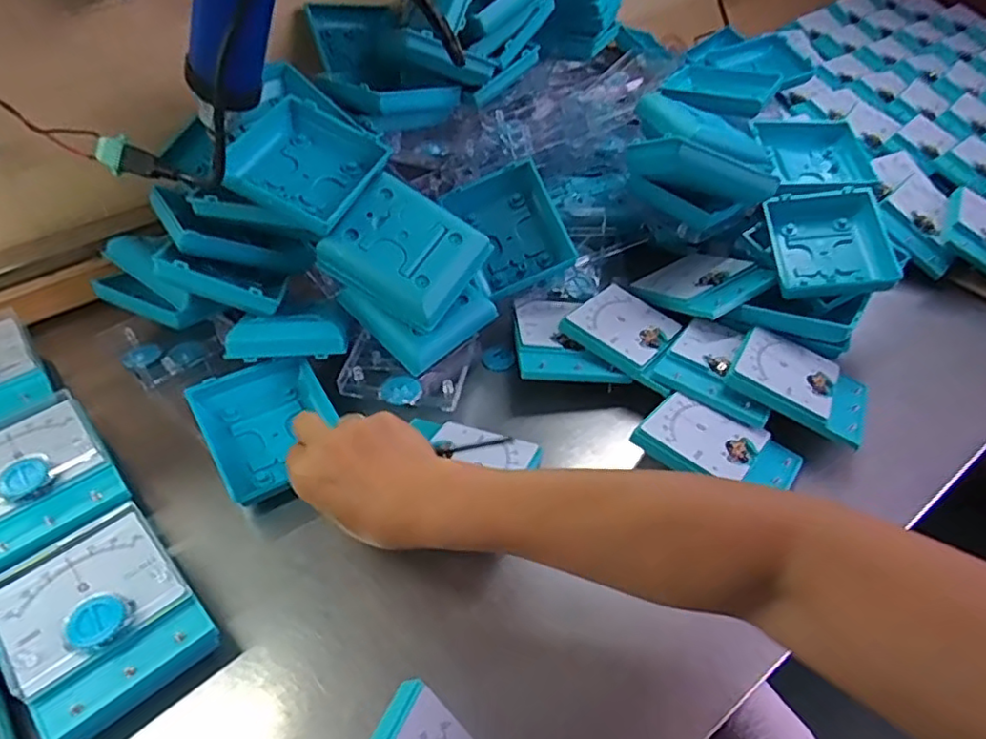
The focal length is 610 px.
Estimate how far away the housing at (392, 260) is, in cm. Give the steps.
Edge pixels: (344, 214), (462, 291)
True size ~ 11.5 cm
Apparent size = sqrt((462 - 344)**2 + (291 - 214)**2) = 141 px
Depth = focal length * true size / apparent size = 610 * 11.5 / 141 = 49.8 cm
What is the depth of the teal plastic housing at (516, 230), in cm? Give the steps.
Edge pixels: (485, 176), (539, 286)
True size ~ 11.4 cm
Apparent size = sqrt((539 - 485)**2 + (286 - 176)**2) = 123 px
Depth = focal length * true size / apparent size = 610 * 11.4 / 123 = 56.5 cm
